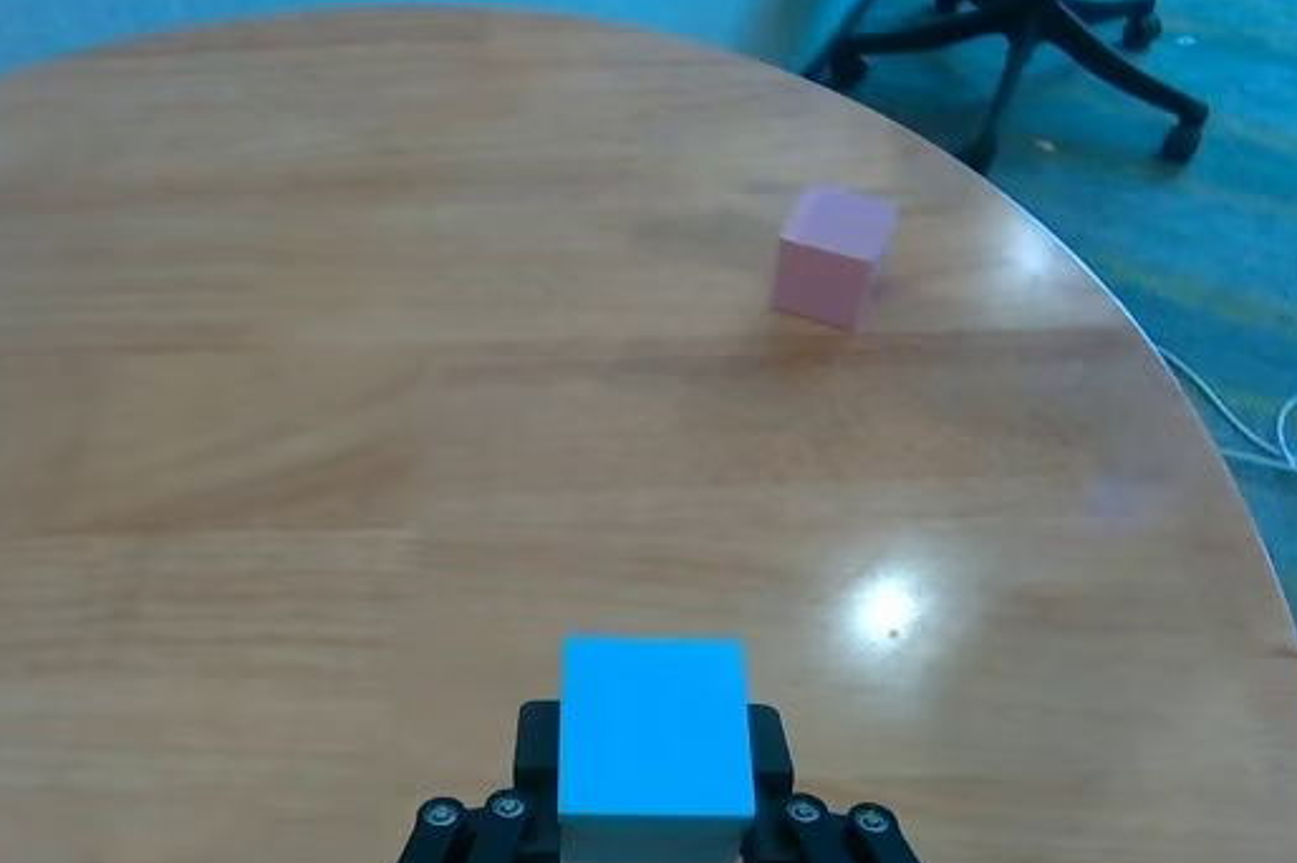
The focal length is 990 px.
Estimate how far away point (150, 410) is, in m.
0.32
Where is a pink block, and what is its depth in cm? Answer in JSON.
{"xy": [836, 230], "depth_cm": 31.3}
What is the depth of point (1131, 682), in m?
0.25
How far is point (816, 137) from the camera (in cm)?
39.5
